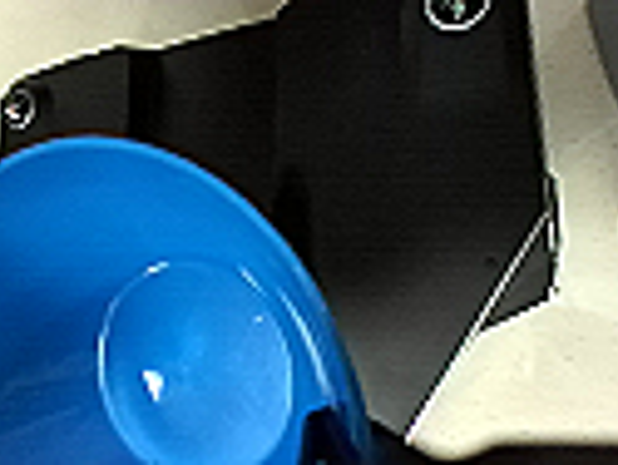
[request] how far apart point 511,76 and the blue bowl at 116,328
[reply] 14.8 inches.
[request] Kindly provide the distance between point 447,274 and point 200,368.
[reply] 10.8 inches.
